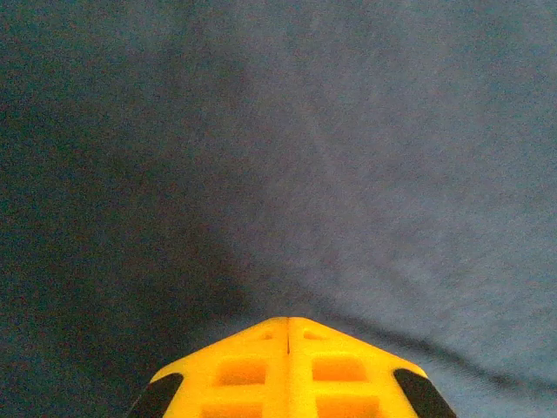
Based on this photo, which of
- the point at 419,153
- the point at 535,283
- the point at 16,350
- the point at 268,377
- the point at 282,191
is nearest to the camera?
the point at 268,377

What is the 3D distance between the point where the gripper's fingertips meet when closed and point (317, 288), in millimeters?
37

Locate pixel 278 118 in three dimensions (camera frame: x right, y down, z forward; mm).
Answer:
(-1, -34, 127)

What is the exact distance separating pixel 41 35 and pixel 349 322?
141 millimetres

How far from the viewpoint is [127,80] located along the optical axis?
0.108 metres

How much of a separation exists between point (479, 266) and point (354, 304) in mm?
71

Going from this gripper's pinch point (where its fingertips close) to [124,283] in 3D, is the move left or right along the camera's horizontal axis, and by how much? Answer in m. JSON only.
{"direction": "left", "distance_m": 0.051}

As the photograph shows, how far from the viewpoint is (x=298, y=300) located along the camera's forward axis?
12.5 cm

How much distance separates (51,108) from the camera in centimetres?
10.0

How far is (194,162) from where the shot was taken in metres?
0.115

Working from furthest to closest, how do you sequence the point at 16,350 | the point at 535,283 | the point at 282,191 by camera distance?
1. the point at 535,283
2. the point at 282,191
3. the point at 16,350

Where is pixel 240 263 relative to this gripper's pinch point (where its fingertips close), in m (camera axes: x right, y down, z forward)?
(-0.016, -0.016, 0.025)

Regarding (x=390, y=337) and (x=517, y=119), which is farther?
(x=517, y=119)

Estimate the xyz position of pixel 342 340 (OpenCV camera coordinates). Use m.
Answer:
(0.014, 0.029, 0.076)

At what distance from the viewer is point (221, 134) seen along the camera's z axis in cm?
11.9

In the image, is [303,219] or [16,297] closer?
[16,297]

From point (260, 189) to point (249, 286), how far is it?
0.035 metres

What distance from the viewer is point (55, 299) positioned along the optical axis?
98mm

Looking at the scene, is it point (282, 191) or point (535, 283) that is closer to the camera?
point (282, 191)

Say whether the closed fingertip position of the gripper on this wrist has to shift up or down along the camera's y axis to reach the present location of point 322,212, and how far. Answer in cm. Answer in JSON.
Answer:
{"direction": "up", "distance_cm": 3.3}

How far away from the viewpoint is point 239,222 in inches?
4.71

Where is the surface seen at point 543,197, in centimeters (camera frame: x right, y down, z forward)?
(14.2, -0.7, 18.1)

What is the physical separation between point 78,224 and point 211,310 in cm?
5.0

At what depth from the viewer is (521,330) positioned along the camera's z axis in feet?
0.552

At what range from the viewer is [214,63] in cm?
11.9
